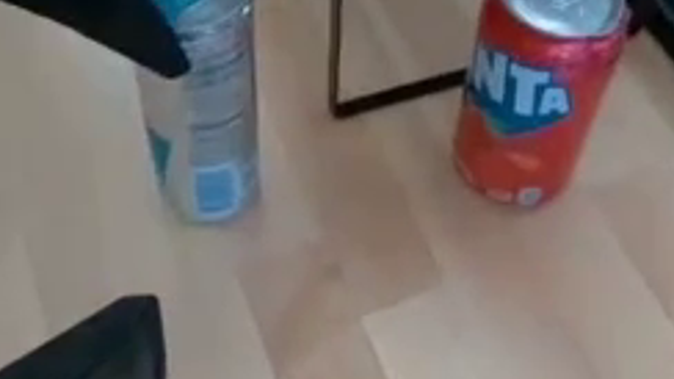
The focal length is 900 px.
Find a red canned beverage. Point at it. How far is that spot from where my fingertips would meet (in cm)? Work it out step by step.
Where the fingertips would meet: at (438, 347), depth ~ 10.9 cm
Red canned beverage: at (553, 23), depth ~ 37.8 cm
Forward = object depth - fingertip depth = 37.8 - 10.9 = 26.9 cm
Right of the fingertips ~ 7.5 cm
Down from the fingertips ~ -9.0 cm
Total distance = sqrt(forward**2 + right**2 + down**2) = sqrt(26.9**2 + 7.5**2 + (-9.0)**2) = 29.3 cm
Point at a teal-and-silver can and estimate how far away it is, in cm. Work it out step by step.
Position in the image: (203, 125)
Edge pixels: (139, 87), (255, 81)
Size in pixels = sqrt((255 - 139)**2 + (87 - 81)**2) = 116 px
True size ~ 4.9 cm
Distance from the camera = focal length * true size / size in pixels = 900 * 4.9 / 116 = 38.0 cm
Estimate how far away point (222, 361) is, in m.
0.411
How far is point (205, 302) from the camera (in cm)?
42.8
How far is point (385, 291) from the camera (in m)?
0.436
